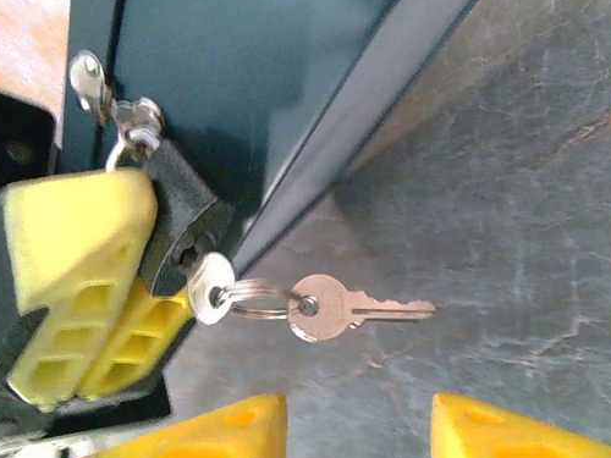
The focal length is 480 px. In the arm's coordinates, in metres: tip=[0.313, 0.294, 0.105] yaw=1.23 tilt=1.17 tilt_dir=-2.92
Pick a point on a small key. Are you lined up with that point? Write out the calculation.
Small key: pixel (325, 308)
Spot straight below the gripper: (590, 429)
Gap right in the image: about -0.017 m
Gap up in the image: about 0.026 m
Image right, in the arm's axes = (cos(yaw), sin(yaw)) = (cos(1.23), sin(1.23)) = (0.334, 0.942)
Image up, in the arm's axes = (-sin(yaw), cos(yaw)) = (-0.942, 0.334)
Move = gap right * image right + gap up * image up = -0.017 * (0.334, 0.942) + 0.026 * (-0.942, 0.334) = (-0.030, -0.007) m
Goal = tip + move = (0.313, 0.294) + (-0.030, -0.007) = (0.283, 0.287) m
Distance to move = sqrt((-0.030)^2 + (-0.007)^2) = 0.031 m
Lined up (within 0.02 m)? 0.031 >= 0.02, so no
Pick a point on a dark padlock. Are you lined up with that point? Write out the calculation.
Dark padlock: pixel (192, 219)
Spot straight below the gripper: (590, 429)
Gap right in the image: about -0.027 m
Gap up in the image: about 0.044 m
Image right, in the arm's axes = (cos(yaw), sin(yaw)) = (cos(1.23), sin(1.23)) = (0.334, 0.942)
Image up, in the arm's axes = (-sin(yaw), cos(yaw)) = (-0.942, 0.334)
Move = gap right * image right + gap up * image up = -0.027 * (0.334, 0.942) + 0.044 * (-0.942, 0.334) = (-0.050, -0.011) m
Goal = tip + move = (0.313, 0.294) + (-0.050, -0.011) = (0.263, 0.283) m
Distance to move = sqrt((-0.050)^2 + (-0.011)^2) = 0.051 m
Lined up (within 0.02 m)? 0.051 >= 0.02, so no
